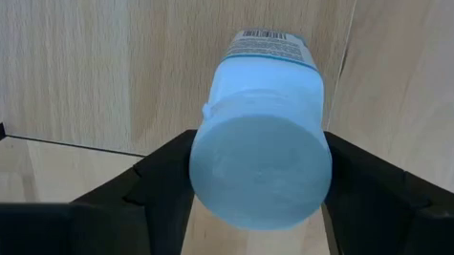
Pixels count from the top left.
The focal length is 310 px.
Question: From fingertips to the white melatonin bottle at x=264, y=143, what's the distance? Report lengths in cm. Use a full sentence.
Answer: From the end effector fingertips to the white melatonin bottle at x=264, y=143 it is 3.2 centimetres.

